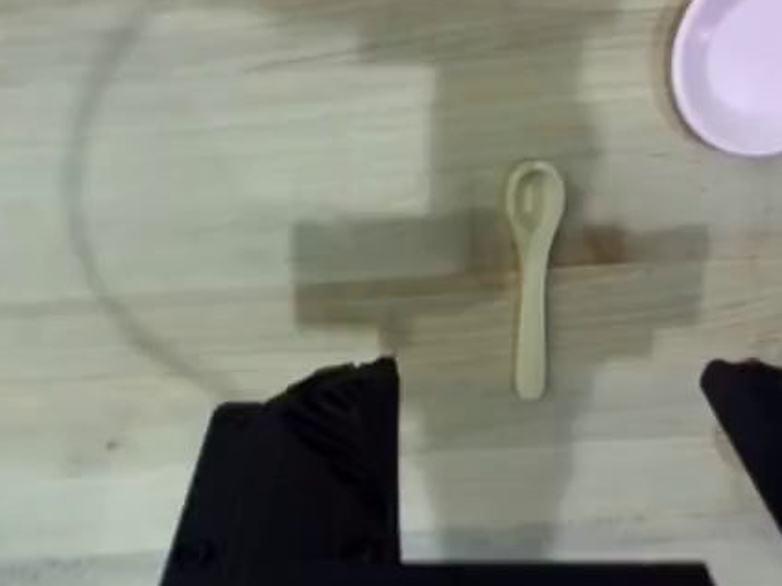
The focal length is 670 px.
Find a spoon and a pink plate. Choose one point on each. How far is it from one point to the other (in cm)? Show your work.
Spoon: at (532, 275), depth: about 30.4 cm
Pink plate: at (771, 67), depth: about 27.7 cm
Difference across the image: about 12.6 cm
Depth difference = 30.4 - 27.7 = 2.7 cm
Total distance = sqrt(difference across the image^2 + depth difference^2) = sqrt(12.6^2 + 2.7^2) = 12.9 cm
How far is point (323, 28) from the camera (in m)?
0.27
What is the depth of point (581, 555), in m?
0.36
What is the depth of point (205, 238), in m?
0.29
